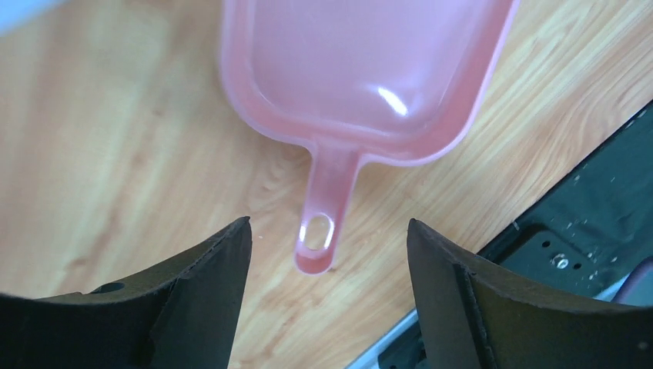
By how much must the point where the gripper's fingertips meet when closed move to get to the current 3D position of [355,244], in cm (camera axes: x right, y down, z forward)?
(1.9, 2.7, 10.8)

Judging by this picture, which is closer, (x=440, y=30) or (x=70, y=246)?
(x=440, y=30)

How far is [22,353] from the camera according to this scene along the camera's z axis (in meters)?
0.043

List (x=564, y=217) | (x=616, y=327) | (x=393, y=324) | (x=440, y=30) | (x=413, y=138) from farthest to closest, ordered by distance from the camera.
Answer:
(x=393, y=324), (x=564, y=217), (x=413, y=138), (x=440, y=30), (x=616, y=327)

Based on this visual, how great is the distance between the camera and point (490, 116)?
211 mm

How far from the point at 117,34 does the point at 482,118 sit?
0.722 feet

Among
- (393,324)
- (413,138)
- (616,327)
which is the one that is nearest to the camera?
(616,327)

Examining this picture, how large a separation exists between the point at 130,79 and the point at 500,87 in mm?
221

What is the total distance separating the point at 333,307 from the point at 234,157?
0.157 m

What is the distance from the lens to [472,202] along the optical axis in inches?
9.54

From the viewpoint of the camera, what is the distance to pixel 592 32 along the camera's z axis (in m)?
0.189

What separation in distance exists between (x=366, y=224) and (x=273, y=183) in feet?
0.246

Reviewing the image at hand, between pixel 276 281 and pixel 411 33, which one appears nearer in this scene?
pixel 411 33

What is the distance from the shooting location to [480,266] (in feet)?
0.311

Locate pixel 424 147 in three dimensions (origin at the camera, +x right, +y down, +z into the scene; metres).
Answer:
(0.058, -0.025, 0.209)

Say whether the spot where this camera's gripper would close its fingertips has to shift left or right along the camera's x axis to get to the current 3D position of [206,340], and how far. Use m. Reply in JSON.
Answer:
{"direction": "left", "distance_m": 0.035}

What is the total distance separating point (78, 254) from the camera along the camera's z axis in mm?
253

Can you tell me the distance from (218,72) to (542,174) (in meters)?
0.226

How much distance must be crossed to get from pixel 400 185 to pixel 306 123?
7.9 centimetres

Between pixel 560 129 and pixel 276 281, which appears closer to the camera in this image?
pixel 560 129

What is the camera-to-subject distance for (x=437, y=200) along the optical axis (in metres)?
0.240

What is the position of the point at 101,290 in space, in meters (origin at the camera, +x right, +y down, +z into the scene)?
(-0.053, 0.024, 0.076)

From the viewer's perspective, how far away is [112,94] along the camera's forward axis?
196 mm

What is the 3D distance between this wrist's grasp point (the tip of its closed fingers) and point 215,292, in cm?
6.0

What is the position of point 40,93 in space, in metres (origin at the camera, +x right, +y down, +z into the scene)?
(-0.173, -0.056, 0.195)

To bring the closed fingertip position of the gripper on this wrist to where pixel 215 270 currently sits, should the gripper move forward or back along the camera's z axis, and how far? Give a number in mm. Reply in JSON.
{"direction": "back", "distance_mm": 48}

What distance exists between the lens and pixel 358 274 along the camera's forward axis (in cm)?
27.3
